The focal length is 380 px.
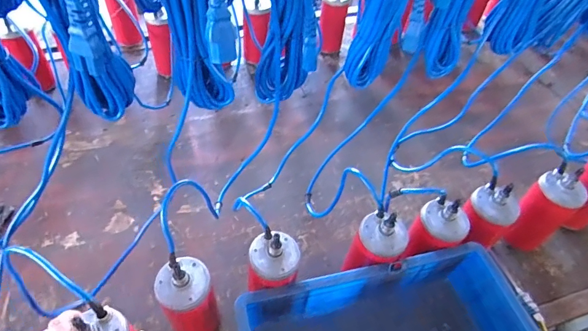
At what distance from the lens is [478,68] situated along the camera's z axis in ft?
4.233

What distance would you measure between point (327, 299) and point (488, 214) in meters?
0.295

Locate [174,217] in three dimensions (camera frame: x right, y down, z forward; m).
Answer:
(-0.243, 0.106, 0.771)

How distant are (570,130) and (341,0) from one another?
2.192 feet

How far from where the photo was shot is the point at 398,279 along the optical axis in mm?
597

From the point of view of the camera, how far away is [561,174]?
682 mm

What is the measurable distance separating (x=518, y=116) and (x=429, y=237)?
67.6 cm

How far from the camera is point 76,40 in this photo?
302 millimetres

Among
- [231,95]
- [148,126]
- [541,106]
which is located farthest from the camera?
[541,106]

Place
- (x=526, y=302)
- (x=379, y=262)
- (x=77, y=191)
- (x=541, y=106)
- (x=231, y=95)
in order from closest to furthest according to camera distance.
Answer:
1. (x=231, y=95)
2. (x=379, y=262)
3. (x=526, y=302)
4. (x=77, y=191)
5. (x=541, y=106)

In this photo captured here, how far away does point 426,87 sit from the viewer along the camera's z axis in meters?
1.093

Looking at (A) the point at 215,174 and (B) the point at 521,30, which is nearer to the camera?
(B) the point at 521,30

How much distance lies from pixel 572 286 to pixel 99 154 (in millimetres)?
996

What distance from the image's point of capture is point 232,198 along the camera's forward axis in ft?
2.671

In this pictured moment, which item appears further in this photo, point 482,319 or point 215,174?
point 215,174

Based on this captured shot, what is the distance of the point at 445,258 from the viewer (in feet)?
1.978

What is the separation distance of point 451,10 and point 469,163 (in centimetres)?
38.3

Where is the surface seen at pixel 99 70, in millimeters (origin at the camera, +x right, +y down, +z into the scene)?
(-167, -81, 323)

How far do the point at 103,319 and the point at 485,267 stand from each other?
0.543m

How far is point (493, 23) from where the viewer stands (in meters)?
0.627

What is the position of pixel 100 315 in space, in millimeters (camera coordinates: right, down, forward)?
(-225, 174, 438)

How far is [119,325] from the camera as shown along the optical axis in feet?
1.441

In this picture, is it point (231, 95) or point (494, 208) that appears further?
point (494, 208)
